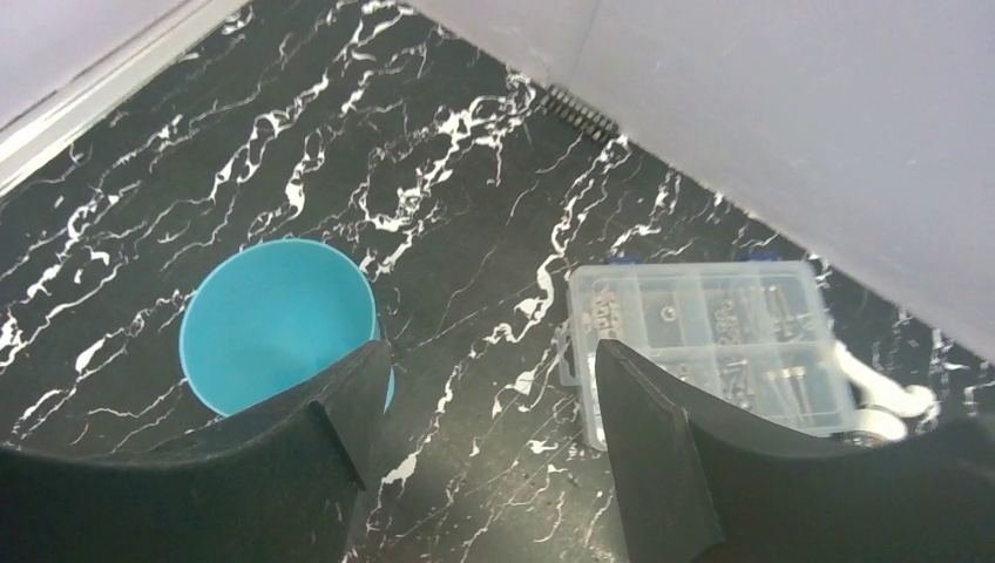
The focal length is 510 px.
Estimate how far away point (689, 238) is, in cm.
45.7
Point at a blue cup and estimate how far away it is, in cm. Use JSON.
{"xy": [281, 311], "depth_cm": 26.7}
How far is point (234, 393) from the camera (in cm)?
23.2
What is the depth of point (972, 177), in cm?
34.6
